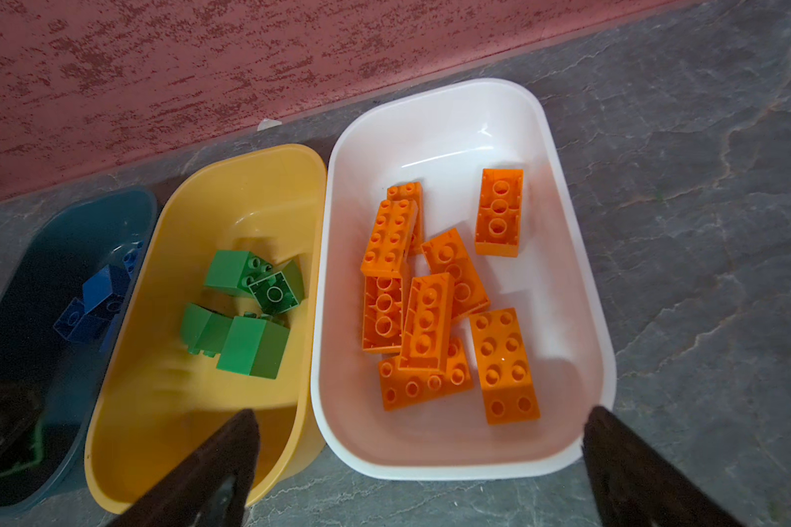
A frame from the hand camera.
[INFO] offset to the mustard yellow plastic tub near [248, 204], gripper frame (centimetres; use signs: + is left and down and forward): (16.7, 3.6, 25.9)
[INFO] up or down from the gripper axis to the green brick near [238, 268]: down
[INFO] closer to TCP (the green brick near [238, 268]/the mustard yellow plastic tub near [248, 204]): green brick
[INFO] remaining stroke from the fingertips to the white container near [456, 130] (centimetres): 23.9
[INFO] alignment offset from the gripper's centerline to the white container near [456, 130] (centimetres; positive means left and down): (-3.9, -3.6)
